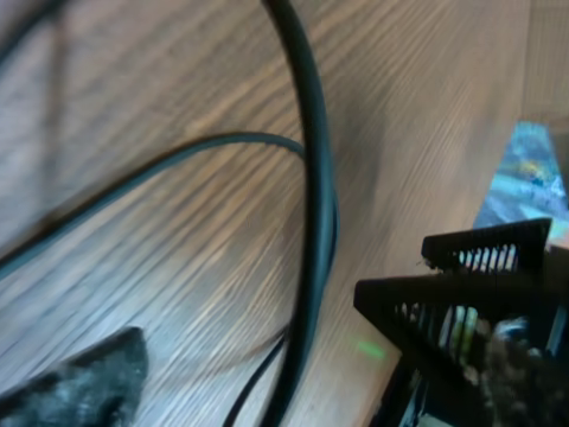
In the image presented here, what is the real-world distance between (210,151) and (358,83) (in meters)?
0.117

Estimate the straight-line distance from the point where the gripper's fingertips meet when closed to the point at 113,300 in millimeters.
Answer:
84

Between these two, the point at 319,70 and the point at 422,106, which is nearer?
the point at 319,70

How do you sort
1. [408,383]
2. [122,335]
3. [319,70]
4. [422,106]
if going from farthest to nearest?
[408,383], [422,106], [319,70], [122,335]

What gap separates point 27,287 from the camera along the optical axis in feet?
0.398

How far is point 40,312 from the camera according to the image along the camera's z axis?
0.126 m

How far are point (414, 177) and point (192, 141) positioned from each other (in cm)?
23.1

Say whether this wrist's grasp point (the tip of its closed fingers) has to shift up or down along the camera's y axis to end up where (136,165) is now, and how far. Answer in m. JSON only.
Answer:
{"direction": "up", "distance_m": 0.051}

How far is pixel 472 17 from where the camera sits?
0.362 m

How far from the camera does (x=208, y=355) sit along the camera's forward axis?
18.4cm

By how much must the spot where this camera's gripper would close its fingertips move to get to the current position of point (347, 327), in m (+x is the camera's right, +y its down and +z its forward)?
(0.040, 0.054, 0.197)

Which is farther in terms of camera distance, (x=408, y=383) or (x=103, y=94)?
(x=408, y=383)

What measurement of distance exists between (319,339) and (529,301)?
0.510ft

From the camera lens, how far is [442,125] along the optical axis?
14.04 inches

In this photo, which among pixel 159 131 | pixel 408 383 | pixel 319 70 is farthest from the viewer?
pixel 408 383

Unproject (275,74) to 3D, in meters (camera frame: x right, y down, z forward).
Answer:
(-0.004, -0.064, 0.179)

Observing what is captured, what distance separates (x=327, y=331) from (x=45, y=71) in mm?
221

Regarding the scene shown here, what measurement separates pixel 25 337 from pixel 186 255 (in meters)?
0.058

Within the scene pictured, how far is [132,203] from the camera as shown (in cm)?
14.0

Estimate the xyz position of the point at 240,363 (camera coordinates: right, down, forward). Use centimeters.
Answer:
(-2.3, 7.8, 20.3)

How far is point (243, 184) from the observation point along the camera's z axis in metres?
0.178

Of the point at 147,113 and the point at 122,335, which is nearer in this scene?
the point at 122,335

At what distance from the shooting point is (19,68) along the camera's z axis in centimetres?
10.9

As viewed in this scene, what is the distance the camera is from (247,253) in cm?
19.0

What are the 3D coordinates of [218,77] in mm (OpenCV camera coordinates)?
(-26, -54, 156)

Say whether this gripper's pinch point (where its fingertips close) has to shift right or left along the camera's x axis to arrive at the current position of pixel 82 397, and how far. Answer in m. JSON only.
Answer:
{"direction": "left", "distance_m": 0.045}

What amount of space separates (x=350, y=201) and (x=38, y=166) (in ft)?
0.589
